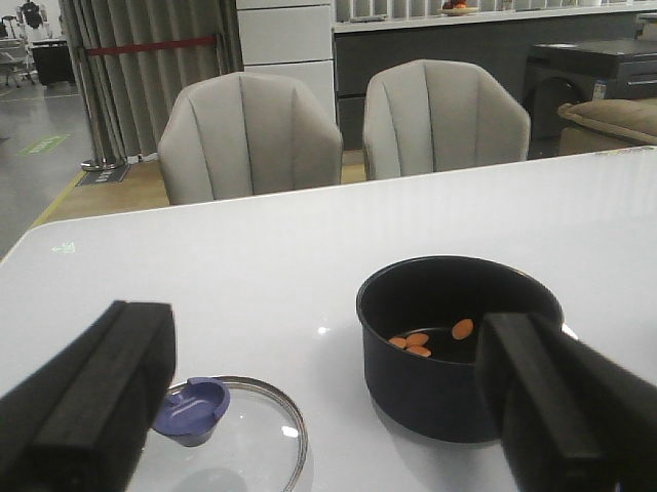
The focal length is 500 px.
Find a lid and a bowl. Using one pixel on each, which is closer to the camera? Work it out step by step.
Lid: pixel (257, 448), depth ≈ 41.6 cm
Bowl: pixel (425, 294), depth ≈ 52.0 cm
Compare the depths: 41.6 < 52.0
Answer: lid
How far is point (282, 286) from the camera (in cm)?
65.2
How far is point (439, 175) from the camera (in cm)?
100.4
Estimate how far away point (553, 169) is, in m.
0.995
